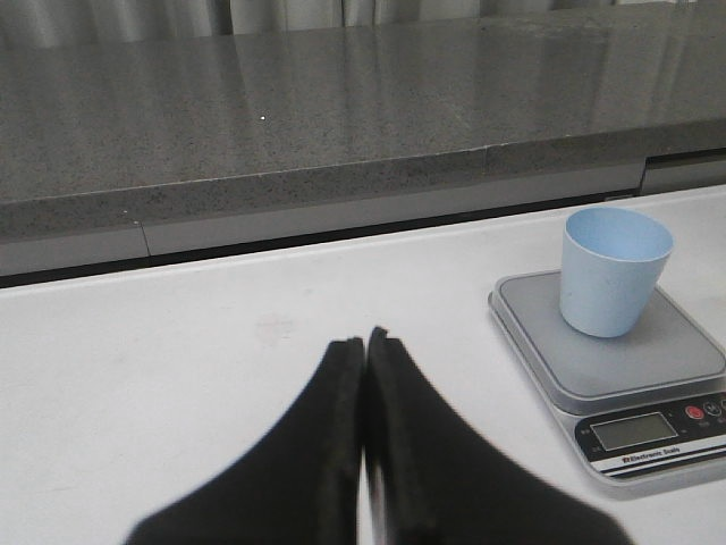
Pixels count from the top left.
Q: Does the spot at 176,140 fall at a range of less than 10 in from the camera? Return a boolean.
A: False
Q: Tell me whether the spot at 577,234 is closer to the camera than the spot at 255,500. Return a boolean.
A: False
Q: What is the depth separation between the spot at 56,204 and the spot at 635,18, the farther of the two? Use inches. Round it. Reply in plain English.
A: Around 22 in deeper.
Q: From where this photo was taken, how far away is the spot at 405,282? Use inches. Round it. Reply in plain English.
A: About 22 in.
